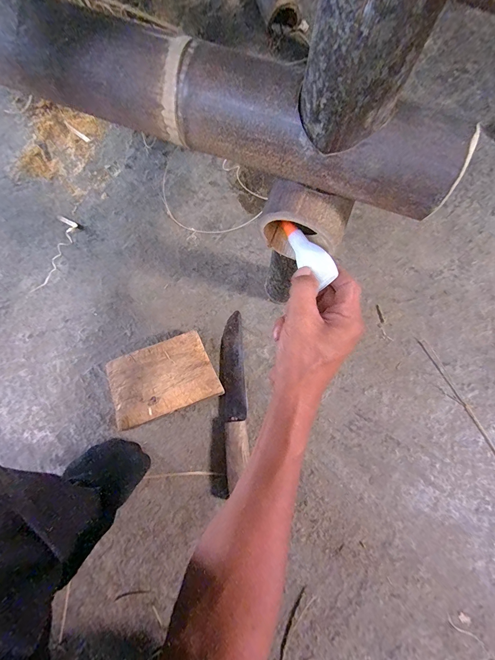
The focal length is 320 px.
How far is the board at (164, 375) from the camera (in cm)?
52.3
